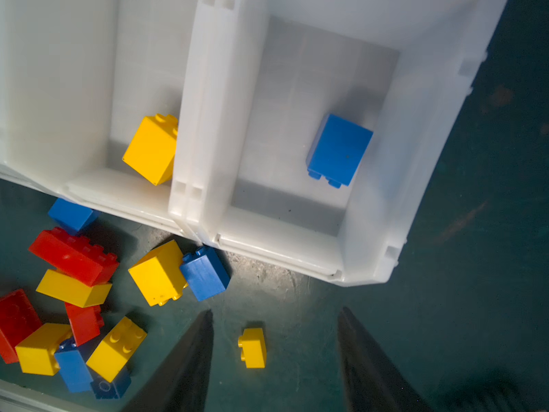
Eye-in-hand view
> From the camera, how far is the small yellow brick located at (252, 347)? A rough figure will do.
238 millimetres, roughly.
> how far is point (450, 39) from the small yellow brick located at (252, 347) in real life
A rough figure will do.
Roughly 266 millimetres.
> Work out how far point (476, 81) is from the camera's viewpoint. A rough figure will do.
It's 168 millimetres away.
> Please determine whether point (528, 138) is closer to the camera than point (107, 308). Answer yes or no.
Yes.
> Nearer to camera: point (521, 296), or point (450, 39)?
The nearer one is point (450, 39).
